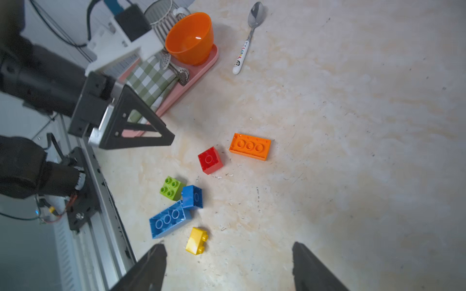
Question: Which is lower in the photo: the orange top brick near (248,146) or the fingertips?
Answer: The fingertips.

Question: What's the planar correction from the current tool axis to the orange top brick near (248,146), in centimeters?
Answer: 2.9 centimeters to the right, then 2.2 centimeters down.

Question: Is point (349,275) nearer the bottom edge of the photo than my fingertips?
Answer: Yes.

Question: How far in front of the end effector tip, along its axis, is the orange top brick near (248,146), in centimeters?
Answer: 18.5 centimeters.

